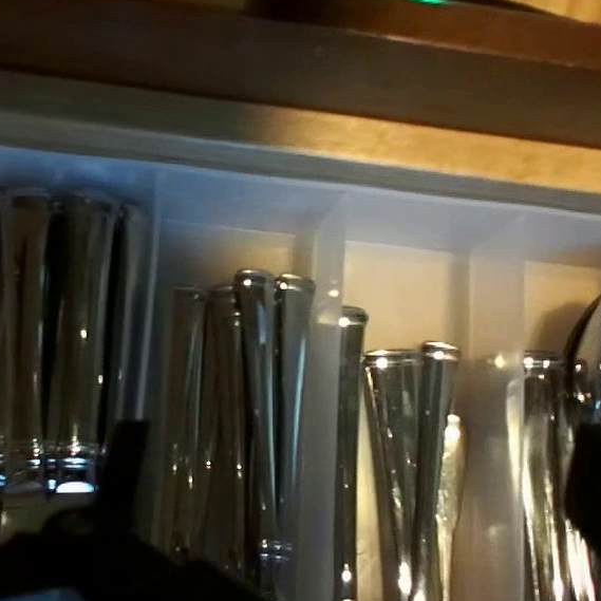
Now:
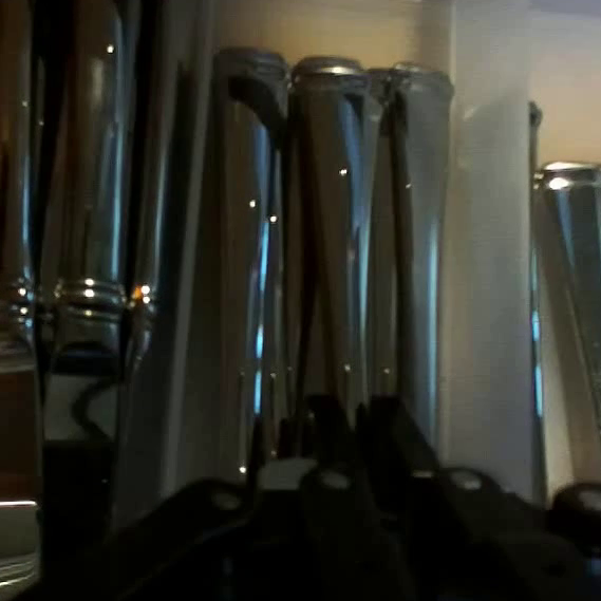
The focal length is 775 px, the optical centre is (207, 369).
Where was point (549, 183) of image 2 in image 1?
[372, 363]
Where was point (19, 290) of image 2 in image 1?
[34, 448]
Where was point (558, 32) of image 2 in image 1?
[384, 256]
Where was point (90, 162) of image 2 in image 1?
[77, 362]
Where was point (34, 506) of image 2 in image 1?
hidden
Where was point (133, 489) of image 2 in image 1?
hidden
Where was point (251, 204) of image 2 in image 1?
[179, 383]
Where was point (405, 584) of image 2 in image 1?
on the gripper
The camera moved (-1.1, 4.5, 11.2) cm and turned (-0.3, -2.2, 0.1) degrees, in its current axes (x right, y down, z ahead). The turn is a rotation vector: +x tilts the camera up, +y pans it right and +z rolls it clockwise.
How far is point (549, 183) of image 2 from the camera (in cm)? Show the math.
Match in image 1: (372, 363)
Lens distortion: small
Without the rotation = (372, 363) rotated by (0.3, 2.2, -0.1) degrees = (403, 359)
Shift in y = 359 - 183 = 176 px
Pixels from centre = 359 - 369 = -10 px
Depth = (focal length * move down - pixels from centre * move ahead) / shift = (775 * 4.5 - (-10) * 11.2) / 176 = (3487.5 - (-112)) / 176 = 3599.5 / 176 = 20.5 cm
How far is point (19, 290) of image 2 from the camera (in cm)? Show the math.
Match in image 1: (34, 448)
Lens distortion: small
Without the rotation = (34, 448) rotated by (0.3, 2.2, -0.1) degrees = (65, 444)
Shift in y = 444 - 290 = 154 px
Pixels from centre = 444 - 369 = 75 px
Depth = (focal length * move down - pixels from centre * move ahead) / shift = (775 * 4.5 - 75 * 11.2) / 154 = (3487.5 - 840) / 154 = 2647.5 / 154 = 17.2 cm
